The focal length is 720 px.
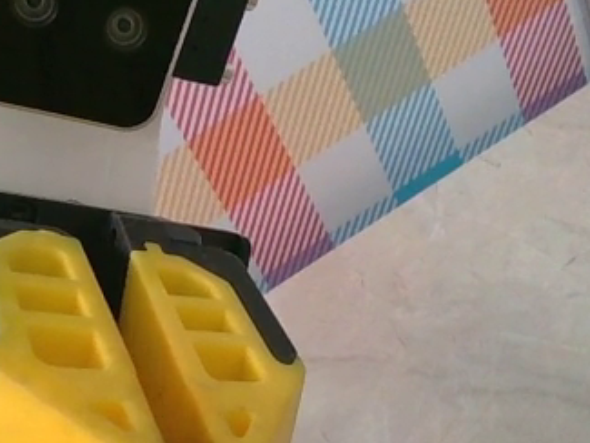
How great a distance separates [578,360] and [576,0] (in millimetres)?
499

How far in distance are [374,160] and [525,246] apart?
0.774 feet

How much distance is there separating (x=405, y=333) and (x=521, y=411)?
0.13m

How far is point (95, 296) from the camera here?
0.373 ft

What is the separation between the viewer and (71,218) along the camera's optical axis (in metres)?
0.15

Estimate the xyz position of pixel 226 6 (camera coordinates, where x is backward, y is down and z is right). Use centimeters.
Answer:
(-15.3, -4.4, -1.5)

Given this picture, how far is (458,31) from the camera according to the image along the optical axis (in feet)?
2.63

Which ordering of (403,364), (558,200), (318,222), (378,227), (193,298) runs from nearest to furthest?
(193,298)
(403,364)
(558,200)
(378,227)
(318,222)

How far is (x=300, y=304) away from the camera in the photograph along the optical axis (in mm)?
685

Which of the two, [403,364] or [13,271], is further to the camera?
[403,364]

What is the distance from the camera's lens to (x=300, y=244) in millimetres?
798

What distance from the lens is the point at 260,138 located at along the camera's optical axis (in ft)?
2.45

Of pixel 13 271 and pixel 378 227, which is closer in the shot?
pixel 13 271

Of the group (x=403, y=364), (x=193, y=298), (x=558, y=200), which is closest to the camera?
(x=193, y=298)

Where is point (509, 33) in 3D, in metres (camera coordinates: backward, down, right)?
(-0.827, -0.200, 0.228)

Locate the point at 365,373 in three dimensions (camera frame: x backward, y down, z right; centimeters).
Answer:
(-56.0, 11.9, 5.5)

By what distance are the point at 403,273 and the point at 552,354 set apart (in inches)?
7.19

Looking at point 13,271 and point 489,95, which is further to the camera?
point 489,95

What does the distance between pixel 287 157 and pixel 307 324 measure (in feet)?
0.65

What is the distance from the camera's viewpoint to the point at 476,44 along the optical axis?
0.81m

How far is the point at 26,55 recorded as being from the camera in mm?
141

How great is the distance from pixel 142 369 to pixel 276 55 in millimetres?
638

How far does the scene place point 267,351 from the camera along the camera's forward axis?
0.12 meters
